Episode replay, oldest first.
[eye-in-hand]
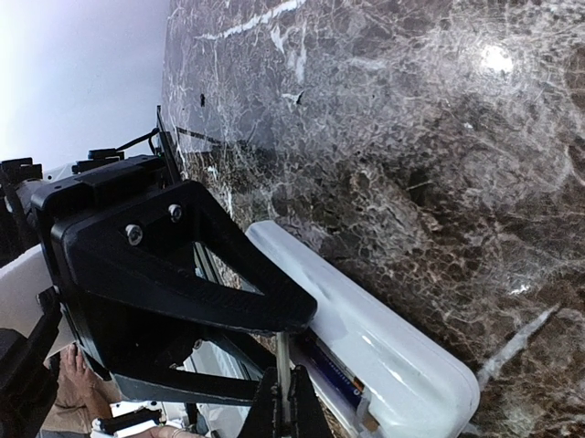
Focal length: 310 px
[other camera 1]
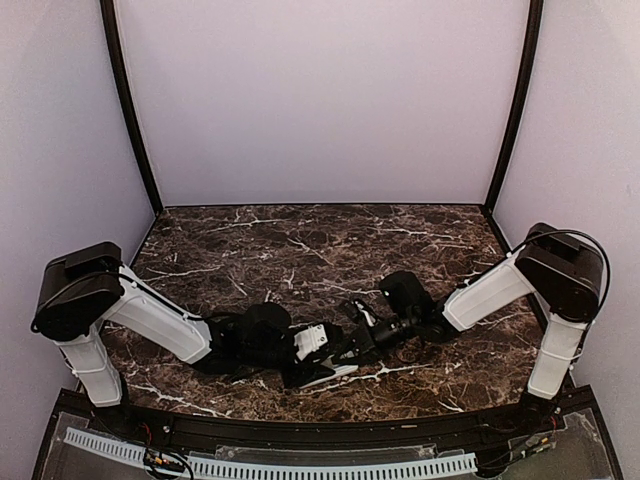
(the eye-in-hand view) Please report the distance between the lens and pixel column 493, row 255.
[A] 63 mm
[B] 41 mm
A
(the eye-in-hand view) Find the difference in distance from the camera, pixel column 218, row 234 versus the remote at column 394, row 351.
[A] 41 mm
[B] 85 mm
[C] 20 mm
A
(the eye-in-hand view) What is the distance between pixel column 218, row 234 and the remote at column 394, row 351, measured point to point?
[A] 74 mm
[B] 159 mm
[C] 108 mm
A
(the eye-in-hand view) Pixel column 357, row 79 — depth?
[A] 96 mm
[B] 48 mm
A
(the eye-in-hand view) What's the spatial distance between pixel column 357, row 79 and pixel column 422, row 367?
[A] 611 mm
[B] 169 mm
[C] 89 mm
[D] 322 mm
C
